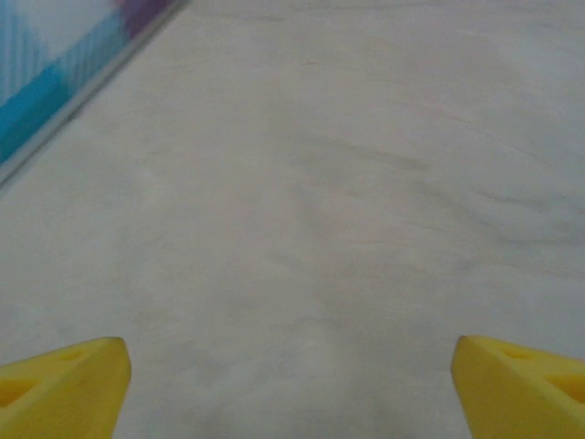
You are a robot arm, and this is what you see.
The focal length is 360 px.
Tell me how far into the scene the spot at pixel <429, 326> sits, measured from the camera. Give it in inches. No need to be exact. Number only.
6
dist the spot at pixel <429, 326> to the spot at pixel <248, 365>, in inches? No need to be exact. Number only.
3
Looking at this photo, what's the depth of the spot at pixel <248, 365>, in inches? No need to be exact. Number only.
6
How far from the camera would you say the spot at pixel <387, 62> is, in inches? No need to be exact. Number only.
10
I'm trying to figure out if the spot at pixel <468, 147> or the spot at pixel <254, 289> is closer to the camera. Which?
spot at pixel <254, 289>
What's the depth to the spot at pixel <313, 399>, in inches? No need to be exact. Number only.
6
